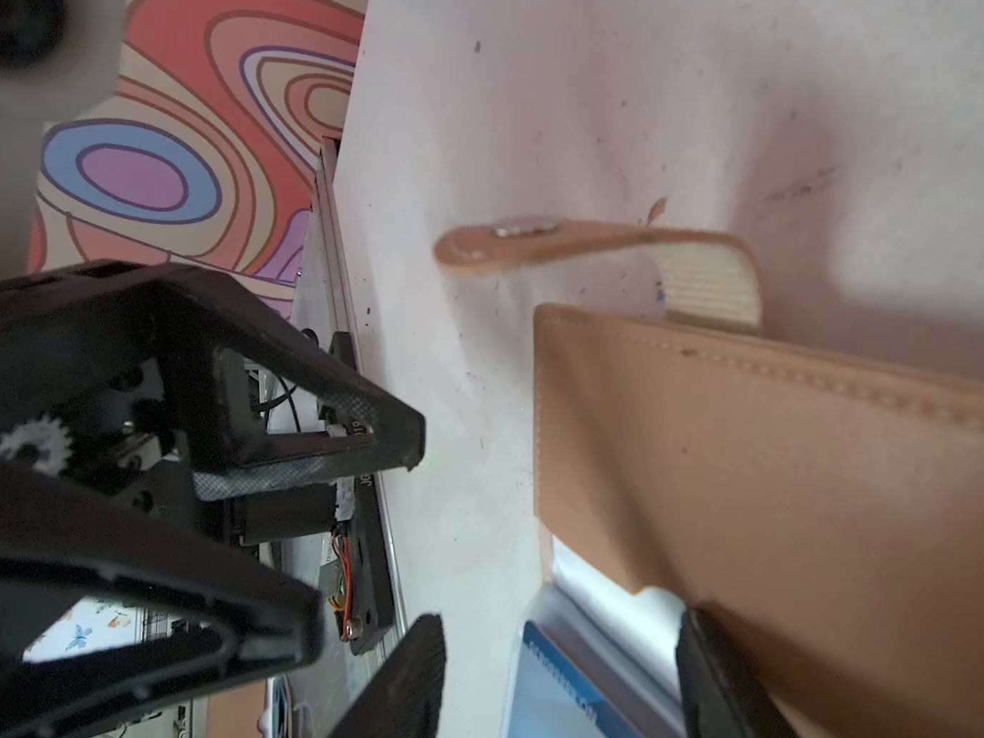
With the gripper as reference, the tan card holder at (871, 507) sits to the right.
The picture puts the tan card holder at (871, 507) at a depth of 6.7 cm.
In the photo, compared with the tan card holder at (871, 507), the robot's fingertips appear lower.
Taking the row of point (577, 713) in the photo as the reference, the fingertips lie above it.
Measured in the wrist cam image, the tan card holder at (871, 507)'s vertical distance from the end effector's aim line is 4.1 cm up.
